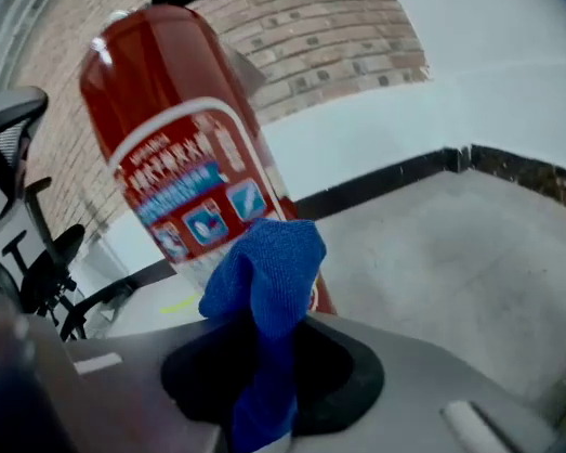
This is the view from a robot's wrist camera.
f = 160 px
the surface at x=403, y=103 distance from viewpoint	16.0 in.
the surface at x=334, y=257 distance from viewpoint	14.9 in.
the surface at x=281, y=113 distance from viewpoint	17.3 in.
